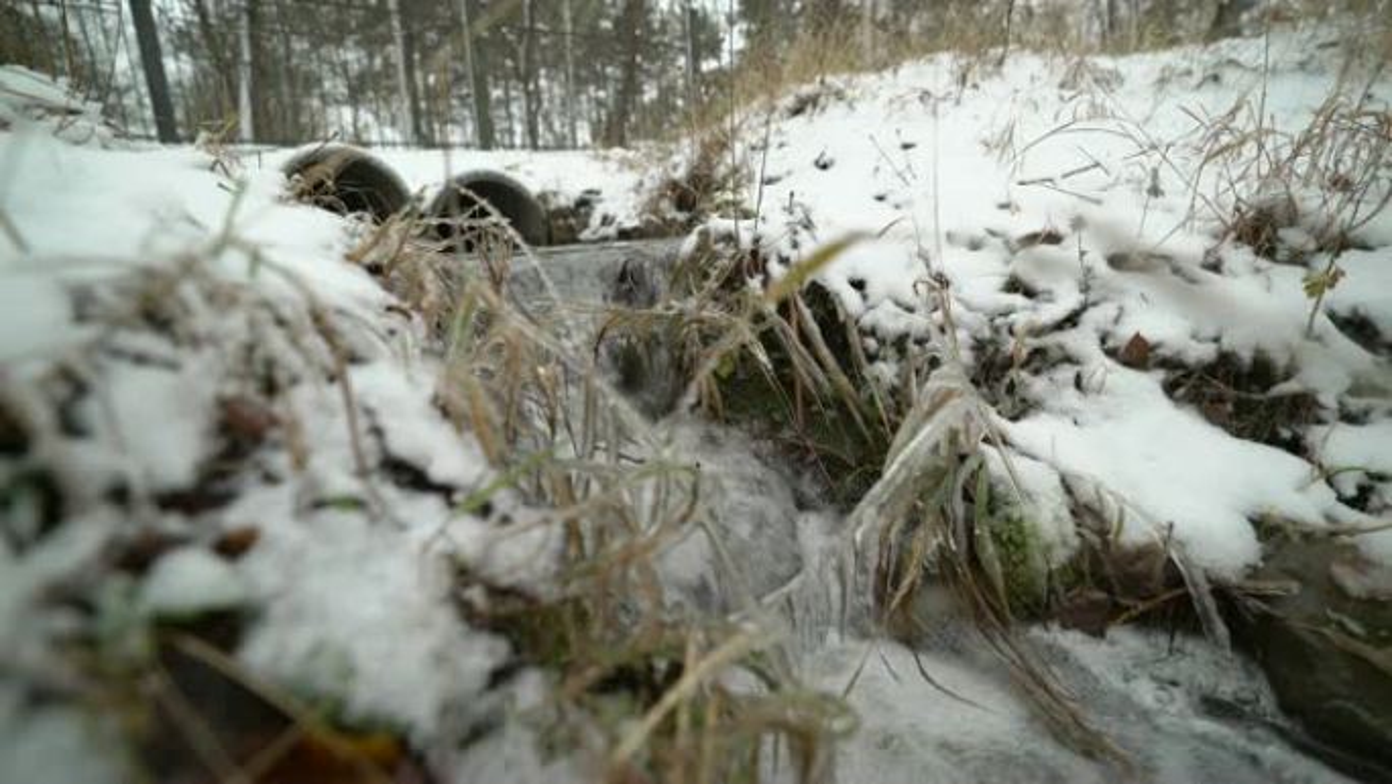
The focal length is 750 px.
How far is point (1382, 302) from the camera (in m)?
2.377
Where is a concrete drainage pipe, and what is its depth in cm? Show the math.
Location: (346, 182)
Edges: (285, 163), (410, 200)
Span in the image = √((410 − 285)² + (200 − 163)²) = 130 px
True span ≈ 70.2 cm
Depth = focal length × true span / span in the image = 750 × 70.2 / 130 = 405.0 cm
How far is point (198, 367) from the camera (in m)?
1.339
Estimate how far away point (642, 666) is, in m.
1.467
